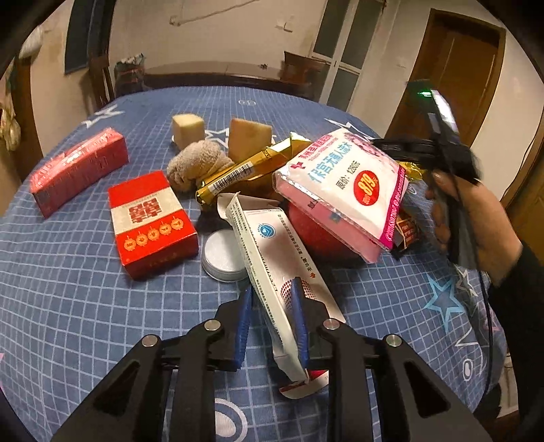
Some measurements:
Operator: Tell me the distance from the viewpoint to the surface at (234, 197).
Robot: 13.2 centimeters
Operator: What's the distance between the surface at (192, 319) and the surface at (270, 389)?
Robot: 6.5 centimeters
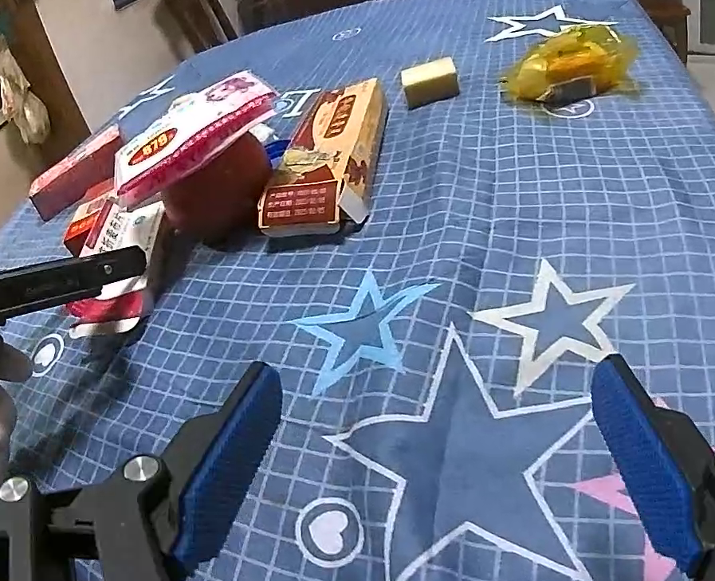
Operator: Tell me the distance from the viewpoint to the surface at (356, 10).
Robot: 66.9 centimeters
Operator: What's the distance between the surface at (705, 63) and the surface at (356, 10)?
Robot: 202.6 centimeters
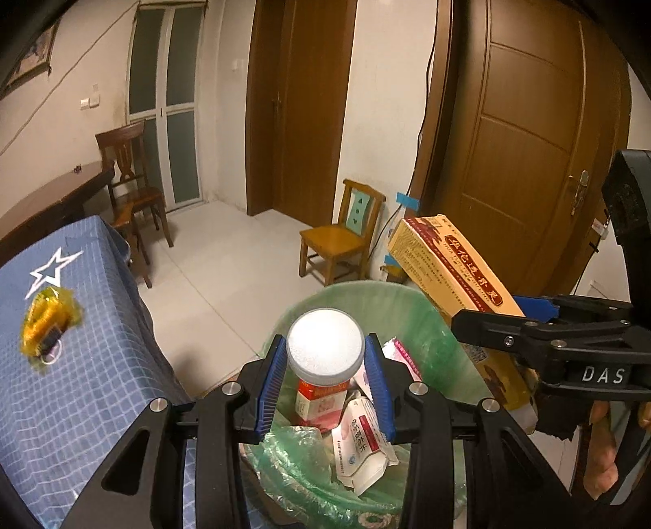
Operator: Tell me the distance from the viewpoint to the surface at (252, 149).
Robot: 165.7 centimeters
Operator: What's the distance between the surface at (235, 73) and the surface at (468, 283)?
Robot: 214.9 centimeters
